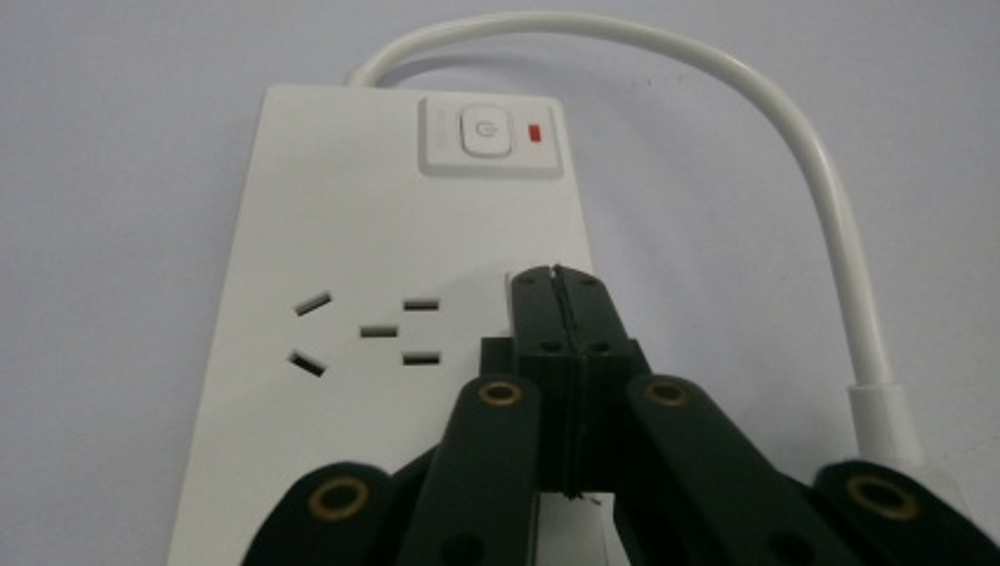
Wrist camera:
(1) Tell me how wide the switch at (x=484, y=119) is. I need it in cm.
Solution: Close to 1.3 cm.
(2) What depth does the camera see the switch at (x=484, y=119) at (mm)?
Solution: Roughly 140 mm.
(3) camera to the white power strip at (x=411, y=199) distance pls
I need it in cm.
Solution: The depth is 12.7 cm.
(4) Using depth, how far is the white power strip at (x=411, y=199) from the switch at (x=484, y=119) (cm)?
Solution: Around 3.3 cm, point to point.
